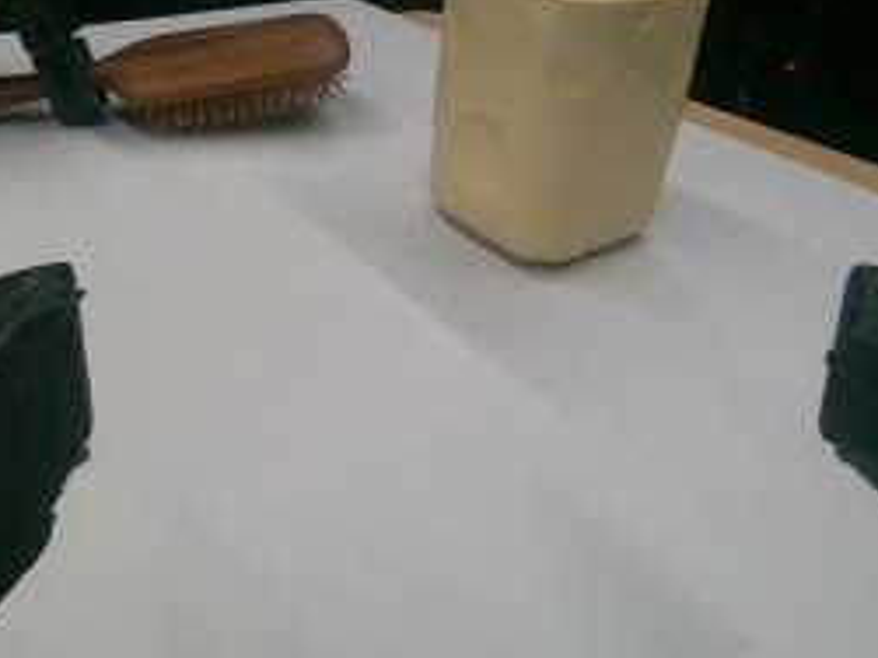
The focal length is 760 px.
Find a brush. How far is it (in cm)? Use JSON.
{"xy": [250, 71], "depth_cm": 40.0}
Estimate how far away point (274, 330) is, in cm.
26.7
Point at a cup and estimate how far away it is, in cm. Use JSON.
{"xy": [571, 33], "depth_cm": 25.9}
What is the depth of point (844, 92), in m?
1.734
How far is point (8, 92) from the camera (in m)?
0.406
